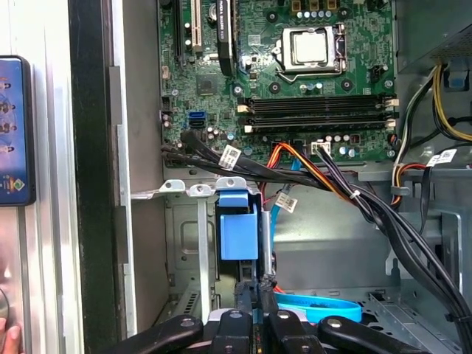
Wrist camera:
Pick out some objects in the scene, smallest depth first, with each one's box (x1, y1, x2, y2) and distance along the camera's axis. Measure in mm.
blue plastic latch: [219, 190, 249, 207], 161 mm
blue plastic latch: [220, 204, 258, 260], 163 mm
black cable bundle: [163, 131, 472, 354], 221 mm
blue cable: [271, 159, 302, 250], 268 mm
green motherboard: [159, 0, 396, 163], 307 mm
smartphone: [0, 55, 36, 206], 321 mm

